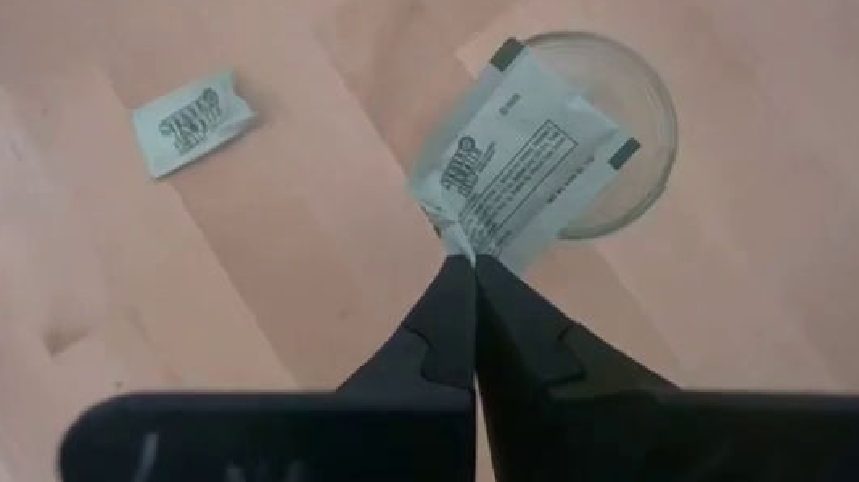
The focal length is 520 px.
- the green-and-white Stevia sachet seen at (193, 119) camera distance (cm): 24.0
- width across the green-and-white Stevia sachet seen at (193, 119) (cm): 3.4
